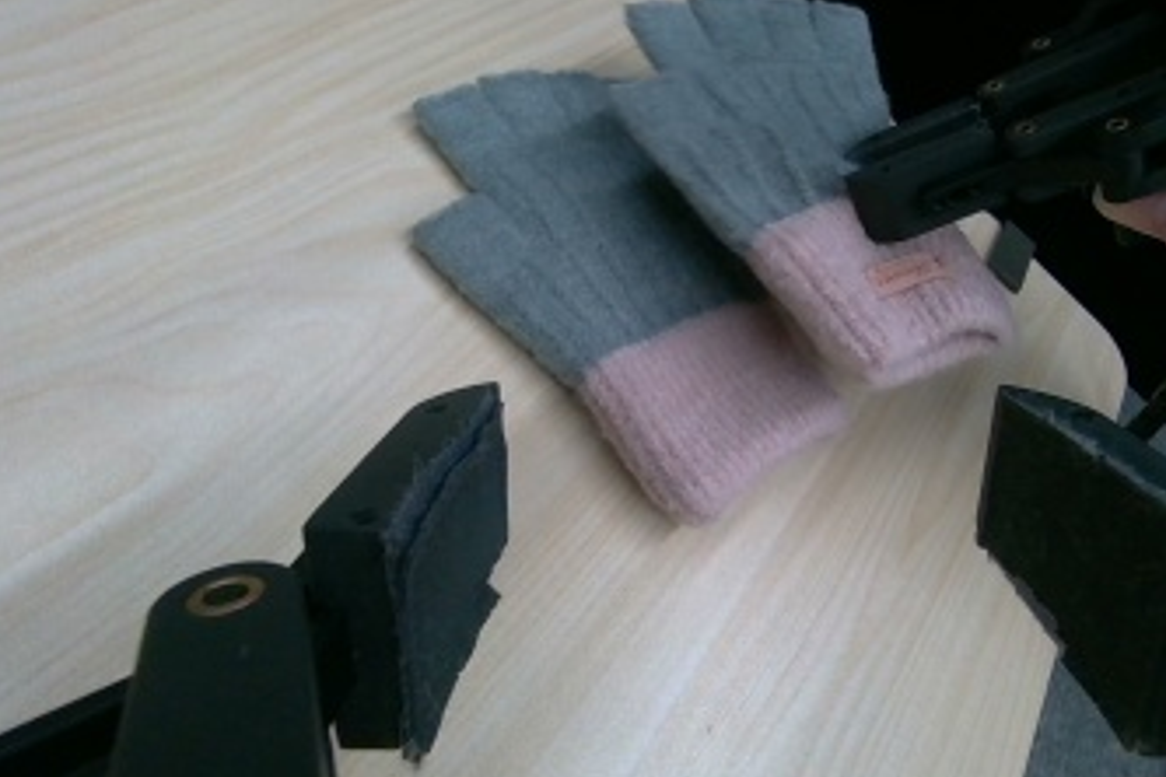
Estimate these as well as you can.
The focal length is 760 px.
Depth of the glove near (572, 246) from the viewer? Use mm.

Around 229 millimetres.

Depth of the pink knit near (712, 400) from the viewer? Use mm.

Around 217 millimetres.

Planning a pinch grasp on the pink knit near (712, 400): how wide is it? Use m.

Around 0.048 metres.

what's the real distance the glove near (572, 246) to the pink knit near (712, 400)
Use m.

Around 0.063 metres.

